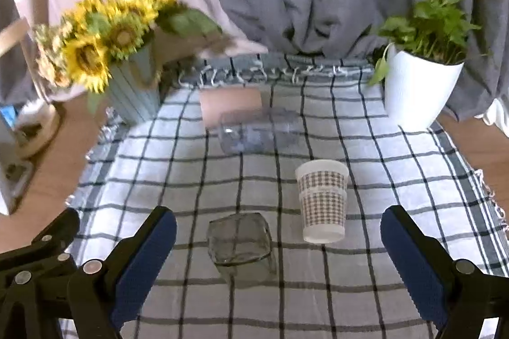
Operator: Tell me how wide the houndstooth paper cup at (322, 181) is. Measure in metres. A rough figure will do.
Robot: 0.06 metres
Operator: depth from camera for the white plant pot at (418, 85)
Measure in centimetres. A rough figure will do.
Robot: 40 centimetres
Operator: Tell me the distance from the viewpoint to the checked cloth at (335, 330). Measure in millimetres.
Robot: 251 millimetres
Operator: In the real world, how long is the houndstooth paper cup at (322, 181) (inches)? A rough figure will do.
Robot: 4 inches
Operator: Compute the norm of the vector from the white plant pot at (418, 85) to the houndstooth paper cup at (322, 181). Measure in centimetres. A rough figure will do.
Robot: 23 centimetres
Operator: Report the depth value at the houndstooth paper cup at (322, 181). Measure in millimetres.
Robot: 332 millimetres
